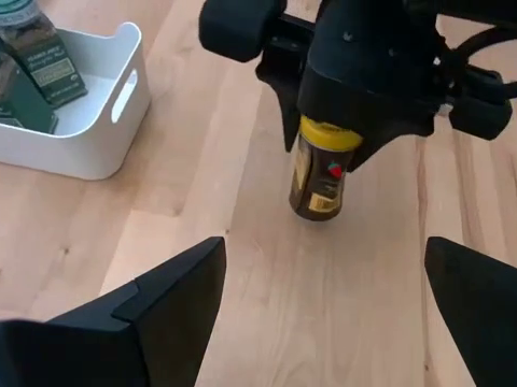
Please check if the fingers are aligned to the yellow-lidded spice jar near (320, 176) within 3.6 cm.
yes
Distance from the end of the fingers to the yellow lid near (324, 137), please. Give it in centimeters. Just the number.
13.7
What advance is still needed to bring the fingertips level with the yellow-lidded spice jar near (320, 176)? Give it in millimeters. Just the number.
157
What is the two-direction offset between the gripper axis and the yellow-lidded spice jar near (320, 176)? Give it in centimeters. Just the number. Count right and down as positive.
1.0, 2.0
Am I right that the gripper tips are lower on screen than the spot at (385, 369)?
no
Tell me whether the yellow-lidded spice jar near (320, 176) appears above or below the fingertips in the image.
above
